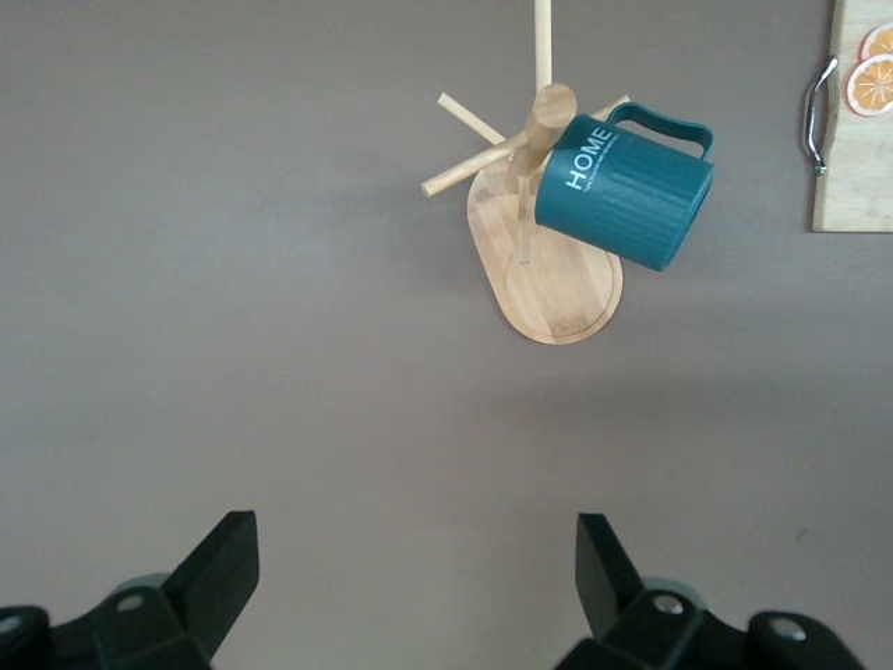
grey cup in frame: No
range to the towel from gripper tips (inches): No towel in this image
tool-frame up/down offset to the cup at pixel (623, 191) (inches; positive means down): -6
